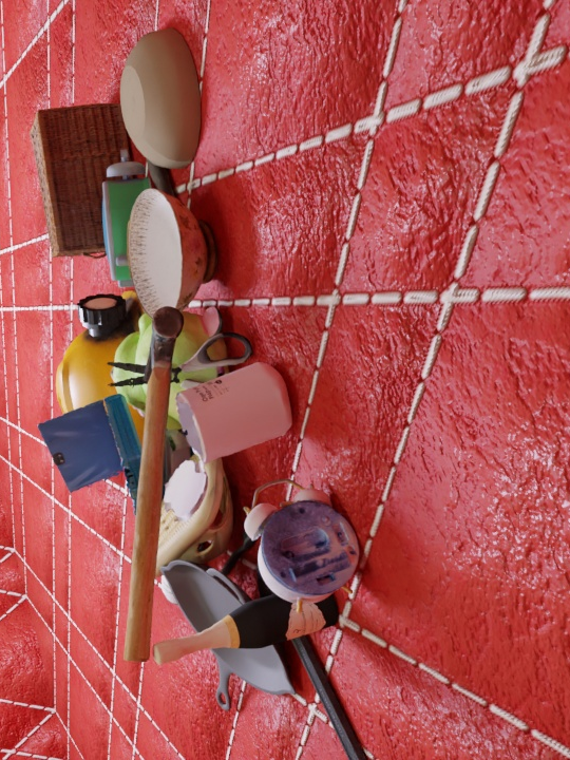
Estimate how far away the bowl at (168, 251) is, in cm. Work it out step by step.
Edges: (152, 187), (180, 309)
Actual size ≈ 13.8 cm
Size in the image = √((180 - 152)² + (309 - 187)²) = 125 px
Focal length ≈ 970 px
Distance from the camera = focal length · actual size / size in the image = 970 · 13.8 / 125 = 107.1 cm
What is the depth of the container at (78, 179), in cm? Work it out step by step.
Edges: (75, 106), (94, 253)
Actual size ≈ 19.8 cm
Size in the image = √((94 - 75)² + (253 - 106)²) = 148 px
Distance from the camera = focal length · actual size / size in the image = 970 · 19.8 / 148 = 129.8 cm
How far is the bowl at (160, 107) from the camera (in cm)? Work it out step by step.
Edges: (159, 29), (166, 168)
Actual size ≈ 15.4 cm
Size in the image = √((166 - 159)² + (168 - 29)²) = 139 px
Distance from the camera = focal length · actual size / size in the image = 970 · 15.4 / 139 = 107.5 cm
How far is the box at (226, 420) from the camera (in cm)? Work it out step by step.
Edges: (182, 429), (286, 390)
Actual size ≈ 11.2 cm
Size in the image = √((286 - 182)² + (429 - 390)²) = 111 px
Distance from the camera = focal length · actual size / size in the image = 970 · 11.2 / 111 = 97.9 cm
